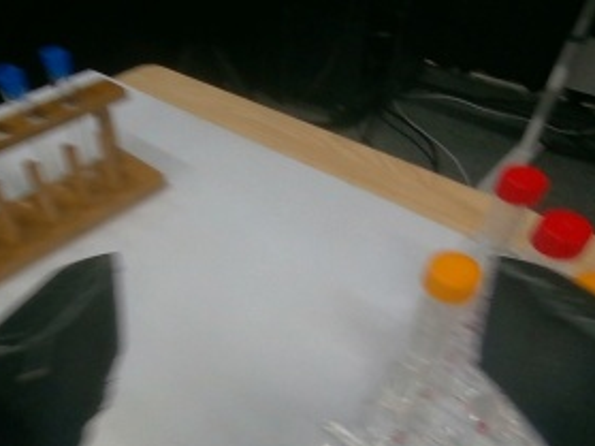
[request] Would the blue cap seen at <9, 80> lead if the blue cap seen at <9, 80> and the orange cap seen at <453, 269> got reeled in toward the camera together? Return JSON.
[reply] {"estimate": "no"}
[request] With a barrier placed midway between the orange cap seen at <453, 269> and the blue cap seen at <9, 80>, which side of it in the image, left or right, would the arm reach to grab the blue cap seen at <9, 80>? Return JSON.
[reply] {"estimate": "left"}
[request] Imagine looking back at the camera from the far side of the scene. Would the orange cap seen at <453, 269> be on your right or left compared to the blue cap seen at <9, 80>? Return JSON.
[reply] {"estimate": "left"}
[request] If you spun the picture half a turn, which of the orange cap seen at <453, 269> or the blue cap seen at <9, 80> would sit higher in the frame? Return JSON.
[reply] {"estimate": "the orange cap"}
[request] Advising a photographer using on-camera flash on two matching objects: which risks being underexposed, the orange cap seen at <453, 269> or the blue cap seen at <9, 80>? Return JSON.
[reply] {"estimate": "the blue cap"}
